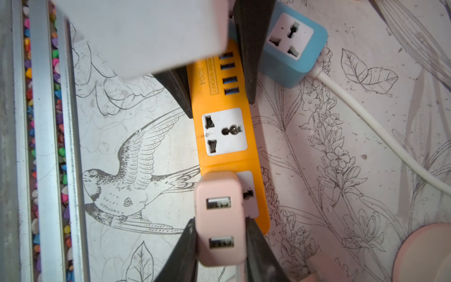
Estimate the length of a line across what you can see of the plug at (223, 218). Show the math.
Physical size: about 2.6 cm
Edges: (195, 220), (244, 217)
Size in the image = sqrt((244 - 195)^2 + (220 - 217)^2) = 49 px
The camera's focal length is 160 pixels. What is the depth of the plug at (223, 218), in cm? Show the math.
Distance from the camera = focal length * physical size / size in the image = 160 * 2.6 / 49 = 8.5 cm
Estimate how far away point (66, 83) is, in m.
0.172
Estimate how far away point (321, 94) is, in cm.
17.1
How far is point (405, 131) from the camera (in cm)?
16.7
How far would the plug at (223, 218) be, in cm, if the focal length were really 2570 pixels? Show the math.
Distance from the camera = focal length * physical size / size in the image = 2570 * 2.6 / 49 = 136.4 cm
